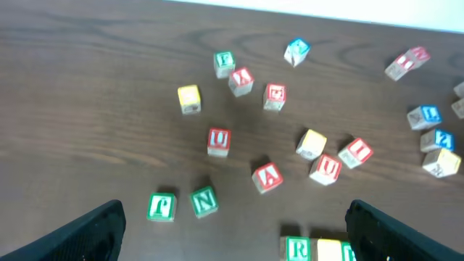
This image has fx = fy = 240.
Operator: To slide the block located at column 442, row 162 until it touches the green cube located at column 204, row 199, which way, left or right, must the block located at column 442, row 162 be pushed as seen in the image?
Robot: left
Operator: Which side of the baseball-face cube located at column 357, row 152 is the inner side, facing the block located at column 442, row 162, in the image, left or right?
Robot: right
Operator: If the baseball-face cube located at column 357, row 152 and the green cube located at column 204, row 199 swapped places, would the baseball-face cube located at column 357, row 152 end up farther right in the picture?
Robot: no
